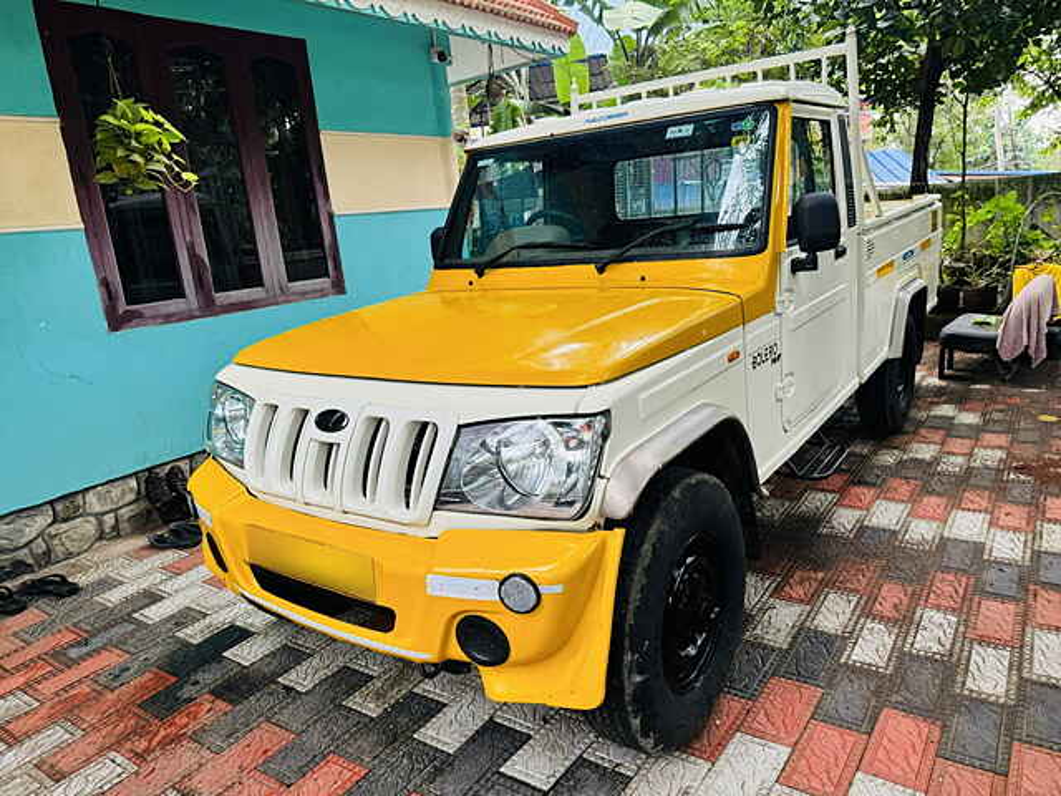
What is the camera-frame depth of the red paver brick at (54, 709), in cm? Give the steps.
Edges: (5, 733), (90, 690)
Actual span parallel to the image plane ≈ 36.6 cm
Span in the image = √((90 − 5)² + (733 − 690)²) = 95 px
Focal length ≈ 740 px
Depth = focal length × actual span / span in the image = 740 × 36.6 / 95 = 285.1 cm
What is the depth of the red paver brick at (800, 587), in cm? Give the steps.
Edges: (777, 596), (824, 573)
Actual span parallel to the image plane ≈ 22.8 cm
Span in the image = √((824 − 777)² + (596 − 573)²) = 52 px
Depth = focal length × actual span / span in the image = 740 × 22.8 / 52 = 324.5 cm
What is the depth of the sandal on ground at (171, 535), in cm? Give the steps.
Edges: (149, 539), (201, 533)
Actual span parallel to the image plane ≈ 30.9 cm
Span in the image = √((201 − 149)² + (539 − 533)²) = 52 px
Depth = focal length × actual span / span in the image = 740 × 30.9 / 52 = 439.7 cm
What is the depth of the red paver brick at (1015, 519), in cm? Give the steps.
Edges: (992, 515), (1032, 518)
Actual span parallel to the image plane ≈ 20.0 cm
Span in the image = √((1032 − 992)² + (518 − 515)²) = 40 px
Depth = focal length × actual span / span in the image = 740 × 20.0 / 40 = 370.0 cm
